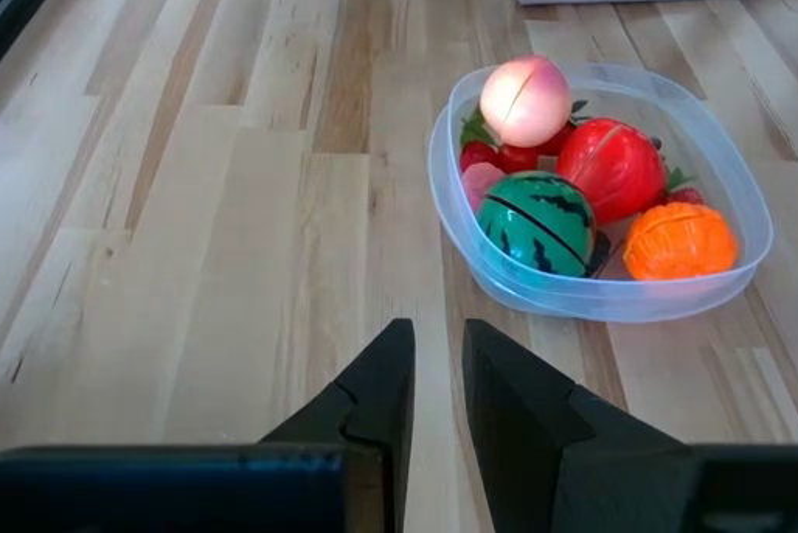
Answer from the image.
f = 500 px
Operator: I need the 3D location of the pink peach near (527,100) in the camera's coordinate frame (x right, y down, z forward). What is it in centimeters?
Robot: (7.1, -8.9, 28.4)
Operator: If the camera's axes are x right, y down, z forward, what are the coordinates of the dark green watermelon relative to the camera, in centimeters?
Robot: (6.5, -1.8, 24.0)
